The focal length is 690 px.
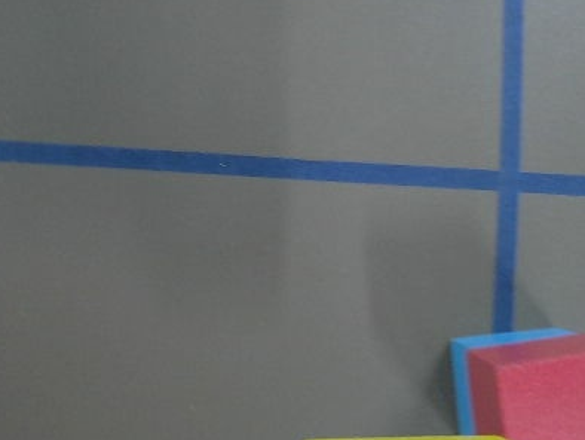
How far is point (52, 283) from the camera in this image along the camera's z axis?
33.2 centimetres

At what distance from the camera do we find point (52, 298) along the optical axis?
33.2 centimetres

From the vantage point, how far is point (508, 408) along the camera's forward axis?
0.227m

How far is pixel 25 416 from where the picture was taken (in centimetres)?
33.0

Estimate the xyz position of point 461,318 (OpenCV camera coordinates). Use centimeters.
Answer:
(7.9, 4.6, 31.9)

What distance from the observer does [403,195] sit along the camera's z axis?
0.324 metres

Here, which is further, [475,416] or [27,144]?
[27,144]

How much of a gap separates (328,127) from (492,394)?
0.148m

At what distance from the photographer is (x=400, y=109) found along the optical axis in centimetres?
32.6

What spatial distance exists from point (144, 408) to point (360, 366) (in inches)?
3.94

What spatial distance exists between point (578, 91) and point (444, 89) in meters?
0.065

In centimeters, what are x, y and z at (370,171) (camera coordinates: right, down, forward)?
(3.7, -2.3, 32.5)

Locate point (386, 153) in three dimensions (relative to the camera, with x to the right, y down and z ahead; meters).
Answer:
(0.045, -0.032, 0.325)

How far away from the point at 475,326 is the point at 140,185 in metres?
0.171

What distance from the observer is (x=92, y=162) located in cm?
33.5

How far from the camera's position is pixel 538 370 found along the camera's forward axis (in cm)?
22.8

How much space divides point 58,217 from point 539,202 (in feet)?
0.743

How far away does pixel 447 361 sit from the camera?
318mm

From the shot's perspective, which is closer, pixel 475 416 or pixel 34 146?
pixel 475 416

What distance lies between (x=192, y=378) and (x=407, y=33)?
0.629 ft
